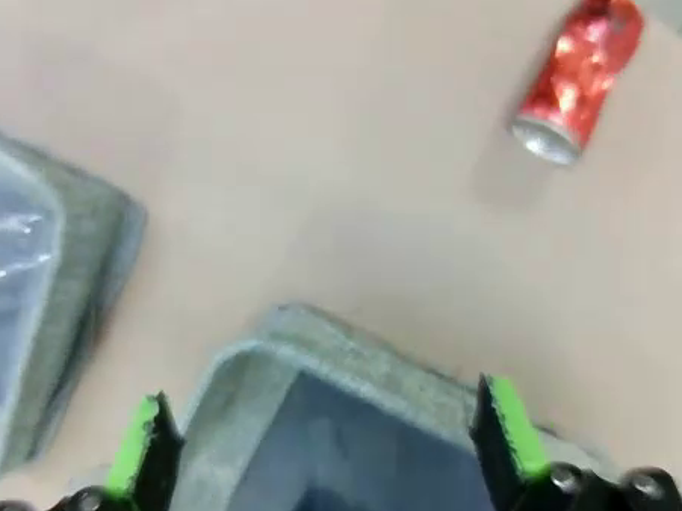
Prompt: distance from camera to the red can at <578, 74>?
1) 6.6 inches
2) 12.4 inches
3) 23.4 inches
Response: 2

Prompt: Along the viewing direction, how far away is the basket at <263, 395>?
1) 7.0 inches
2) 49.3 inches
3) 13.4 inches
4) 25.7 inches
Response: 3

Prompt: Depth estimate for pixel <232, 461>, please.
1) 3.2 inches
2) 13.5 inches
3) 8.4 inches
4) 5.2 inches
Response: 2

Prompt: If I drew a straight line from pixel <55, 342> to the basket at <263, 395>, how long would it be?
1) 26.8 inches
2) 9.1 inches
3) 5.3 inches
4) 15.6 inches
Response: 3

Prompt: Taking 30 inches as the threshold, is pixel <55, 342> beyond it from the camera?
1) Yes
2) No
Response: 2

